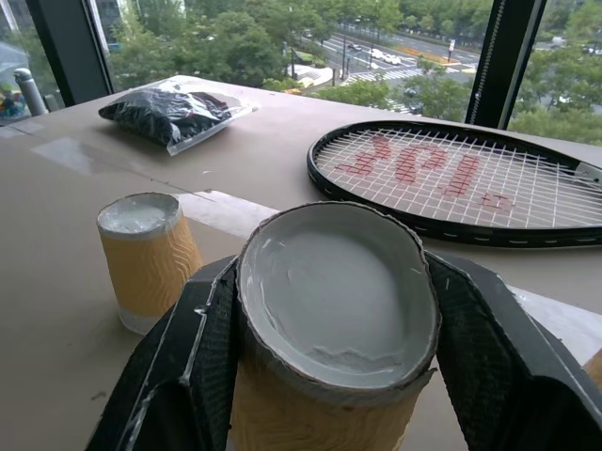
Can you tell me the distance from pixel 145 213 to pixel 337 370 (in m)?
0.195

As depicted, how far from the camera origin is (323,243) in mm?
102

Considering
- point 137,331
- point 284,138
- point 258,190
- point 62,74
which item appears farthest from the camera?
point 62,74

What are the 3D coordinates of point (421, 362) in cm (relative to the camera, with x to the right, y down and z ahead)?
(2.6, 2.8, 7.8)

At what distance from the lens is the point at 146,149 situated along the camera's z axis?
1.668 ft

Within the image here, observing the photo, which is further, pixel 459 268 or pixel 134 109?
pixel 134 109

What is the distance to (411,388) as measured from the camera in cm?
7.7

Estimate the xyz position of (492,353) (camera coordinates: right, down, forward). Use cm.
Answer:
(3.4, 2.2, 6.5)

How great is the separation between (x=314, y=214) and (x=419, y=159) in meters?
0.349

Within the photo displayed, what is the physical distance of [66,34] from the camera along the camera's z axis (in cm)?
100.2

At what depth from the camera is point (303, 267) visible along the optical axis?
97mm

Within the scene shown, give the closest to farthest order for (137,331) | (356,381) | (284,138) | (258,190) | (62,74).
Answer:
(356,381), (137,331), (258,190), (284,138), (62,74)

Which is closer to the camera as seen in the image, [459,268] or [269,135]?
[459,268]

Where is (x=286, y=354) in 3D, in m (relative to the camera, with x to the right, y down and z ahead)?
(-0.002, 0.027, 0.078)

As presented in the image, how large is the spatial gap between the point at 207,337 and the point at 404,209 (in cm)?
29.9

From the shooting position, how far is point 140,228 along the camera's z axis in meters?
0.225

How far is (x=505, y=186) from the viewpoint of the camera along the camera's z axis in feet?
1.195

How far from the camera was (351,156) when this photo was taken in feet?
1.430

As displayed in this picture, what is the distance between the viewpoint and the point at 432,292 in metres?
0.088

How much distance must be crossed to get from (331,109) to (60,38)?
862mm

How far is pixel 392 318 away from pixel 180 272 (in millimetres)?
182

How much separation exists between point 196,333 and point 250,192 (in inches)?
13.33

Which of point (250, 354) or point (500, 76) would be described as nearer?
point (250, 354)
